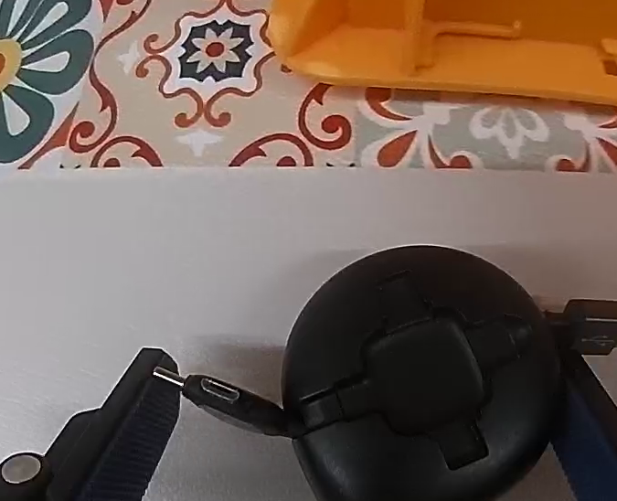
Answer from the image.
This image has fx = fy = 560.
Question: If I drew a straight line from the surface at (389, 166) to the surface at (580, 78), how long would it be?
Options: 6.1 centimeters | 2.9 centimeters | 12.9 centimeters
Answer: 6.1 centimeters

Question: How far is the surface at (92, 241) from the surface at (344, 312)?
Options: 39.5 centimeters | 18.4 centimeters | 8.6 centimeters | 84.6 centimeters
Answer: 8.6 centimeters

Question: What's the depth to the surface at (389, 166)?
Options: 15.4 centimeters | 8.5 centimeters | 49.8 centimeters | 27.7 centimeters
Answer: 15.4 centimeters

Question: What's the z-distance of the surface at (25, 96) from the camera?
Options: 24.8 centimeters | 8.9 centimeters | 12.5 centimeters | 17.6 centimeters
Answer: 17.6 centimeters

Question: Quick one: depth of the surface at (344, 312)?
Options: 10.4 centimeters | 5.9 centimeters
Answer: 10.4 centimeters

